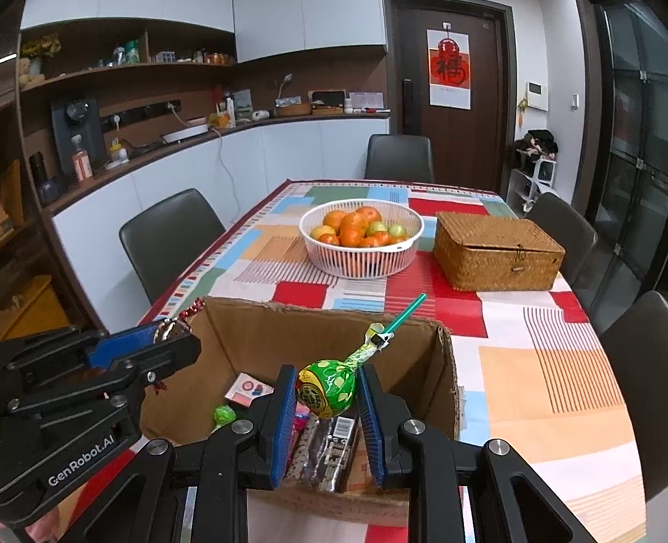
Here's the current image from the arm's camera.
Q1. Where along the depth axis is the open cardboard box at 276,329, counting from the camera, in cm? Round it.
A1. About 26 cm

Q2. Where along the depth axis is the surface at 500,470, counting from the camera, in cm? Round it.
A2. About 5 cm

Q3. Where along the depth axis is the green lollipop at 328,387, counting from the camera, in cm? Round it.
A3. About 11 cm

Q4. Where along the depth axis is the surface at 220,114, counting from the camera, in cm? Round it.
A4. About 152 cm

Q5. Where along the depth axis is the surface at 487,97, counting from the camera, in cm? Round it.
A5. About 176 cm

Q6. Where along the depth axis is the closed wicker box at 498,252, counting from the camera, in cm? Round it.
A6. About 44 cm

